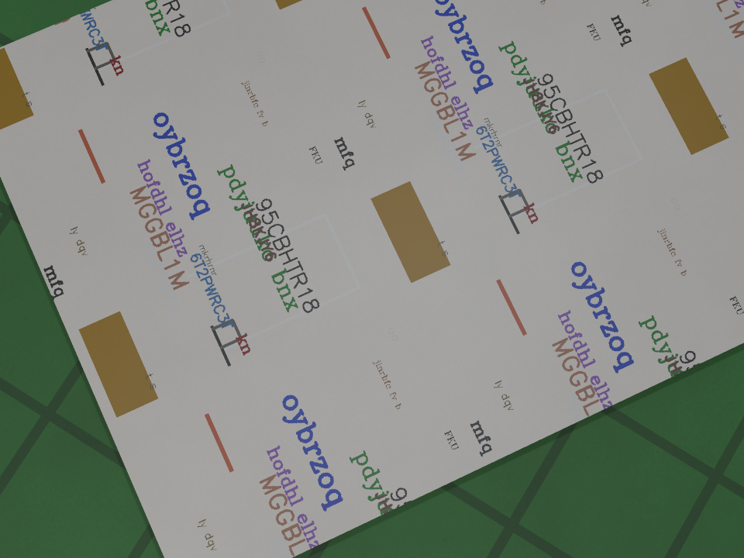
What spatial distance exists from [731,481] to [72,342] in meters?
0.182

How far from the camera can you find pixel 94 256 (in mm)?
356

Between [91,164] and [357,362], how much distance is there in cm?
9.1

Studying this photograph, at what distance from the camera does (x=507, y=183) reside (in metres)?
0.363

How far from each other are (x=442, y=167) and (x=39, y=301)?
4.61 inches

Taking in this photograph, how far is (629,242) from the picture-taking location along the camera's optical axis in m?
0.360

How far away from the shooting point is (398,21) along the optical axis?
0.371 metres

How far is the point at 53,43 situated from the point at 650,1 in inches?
6.61

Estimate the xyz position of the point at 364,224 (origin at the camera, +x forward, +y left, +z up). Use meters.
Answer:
(0.359, 0.002, 0.015)

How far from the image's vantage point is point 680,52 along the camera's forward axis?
1.217 feet

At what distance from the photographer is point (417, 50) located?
0.369 meters

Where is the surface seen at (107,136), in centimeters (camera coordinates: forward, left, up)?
(36.2, 7.3, 3.9)

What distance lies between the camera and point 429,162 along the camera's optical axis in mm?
363

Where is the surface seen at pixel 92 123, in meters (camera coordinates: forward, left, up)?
(0.363, 0.077, 0.043)

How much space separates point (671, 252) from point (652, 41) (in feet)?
0.199

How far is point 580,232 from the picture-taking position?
0.360 metres

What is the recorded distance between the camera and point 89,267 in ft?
1.165

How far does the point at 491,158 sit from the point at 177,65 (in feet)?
0.298
